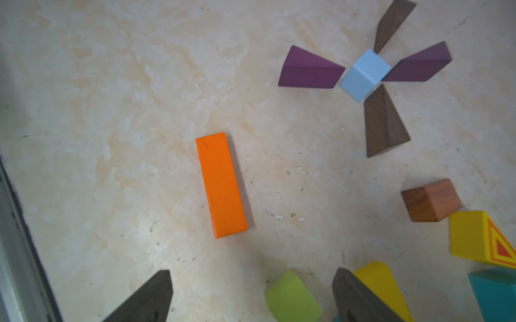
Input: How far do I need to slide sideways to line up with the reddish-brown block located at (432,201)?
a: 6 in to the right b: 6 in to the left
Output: a
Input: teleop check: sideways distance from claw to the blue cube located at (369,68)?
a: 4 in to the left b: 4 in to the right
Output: b
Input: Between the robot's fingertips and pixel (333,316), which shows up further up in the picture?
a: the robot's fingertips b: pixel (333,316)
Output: a
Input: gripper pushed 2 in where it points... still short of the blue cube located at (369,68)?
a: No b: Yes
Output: b
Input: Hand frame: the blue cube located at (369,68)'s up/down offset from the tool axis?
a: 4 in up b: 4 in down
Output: a
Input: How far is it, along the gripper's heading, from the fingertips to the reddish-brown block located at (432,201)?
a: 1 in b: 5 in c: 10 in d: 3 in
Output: d
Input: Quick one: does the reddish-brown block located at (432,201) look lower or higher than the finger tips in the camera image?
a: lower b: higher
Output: b
